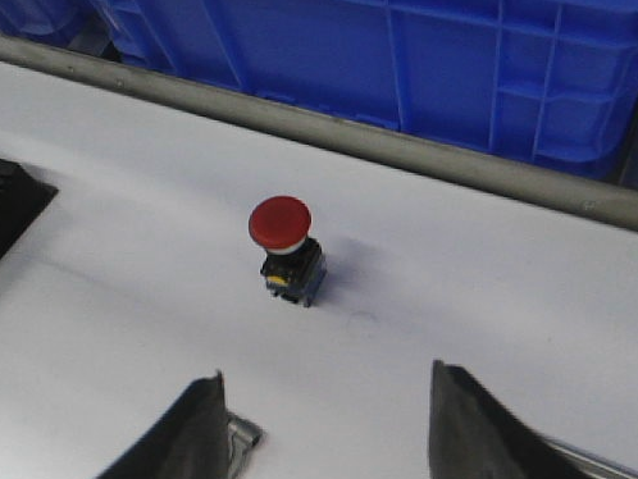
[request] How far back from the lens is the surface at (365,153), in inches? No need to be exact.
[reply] 19
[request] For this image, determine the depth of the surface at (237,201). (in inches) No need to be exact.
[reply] 19
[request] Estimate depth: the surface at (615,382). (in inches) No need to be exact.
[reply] 14
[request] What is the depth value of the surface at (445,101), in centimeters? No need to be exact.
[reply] 42
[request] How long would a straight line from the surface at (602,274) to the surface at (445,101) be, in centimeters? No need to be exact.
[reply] 15
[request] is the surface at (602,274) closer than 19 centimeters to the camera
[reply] No.
